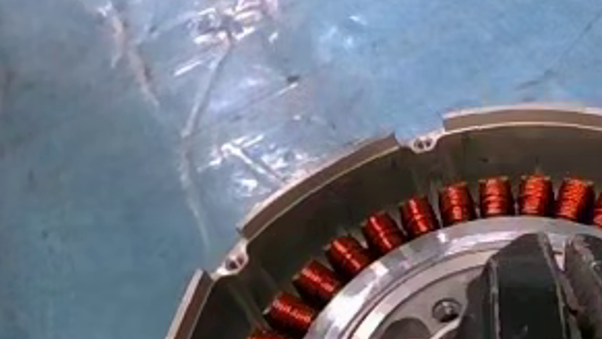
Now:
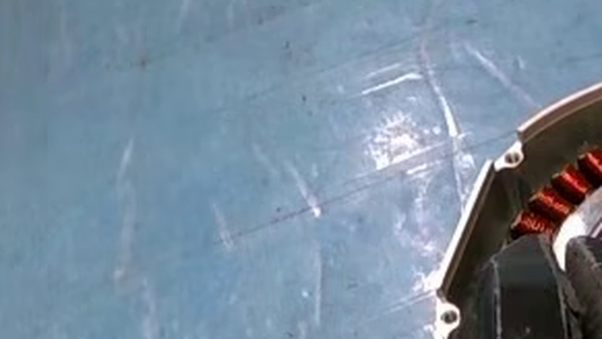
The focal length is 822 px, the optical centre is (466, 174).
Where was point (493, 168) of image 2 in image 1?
[208, 279]
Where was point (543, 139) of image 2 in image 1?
[273, 234]
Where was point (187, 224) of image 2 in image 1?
out of view
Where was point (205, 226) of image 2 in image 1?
out of view
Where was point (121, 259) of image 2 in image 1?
out of view
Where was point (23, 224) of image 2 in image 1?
out of view
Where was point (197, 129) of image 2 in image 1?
out of view
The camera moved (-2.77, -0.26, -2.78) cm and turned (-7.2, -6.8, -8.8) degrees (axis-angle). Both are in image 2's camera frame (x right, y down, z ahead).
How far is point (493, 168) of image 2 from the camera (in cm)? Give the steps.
In image 1: (208, 279)
Lens distortion: small
Without the rotation = (208, 279) rotated by (7.2, 6.8, 8.8) degrees = (308, 142)
Parallax in x = 308 − 493 = -185 px
Pixels from centre = 308 − 466 = -158 px
Depth = (focal length × move right − pixels from centre × move ahead) ÷ parallax = (822 × (-2.77) − (-158) × (-2.78)) ÷ (-185) = (-2276.94 − 439.24) ÷ (-185) = -2716.18 ÷ (-185) = 14.7 cm
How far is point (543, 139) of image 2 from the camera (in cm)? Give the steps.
In image 1: (273, 234)
Lens distortion: small
Without the rotation = (273, 234) rotated by (7.2, 6.8, 8.8) degrees = (374, 108)
Parallax in x = 374 − 543 = -169 px
Pixels from centre = 374 − 466 = -92 px
Depth = (focal length × move right − pixels from centre × move ahead) ÷ parallax = (822 × (-2.77) − (-92) × (-2.78)) ÷ (-169) = (-2276.94 − 255.76) ÷ (-169) = -2532.7 ÷ (-169) = 15.0 cm
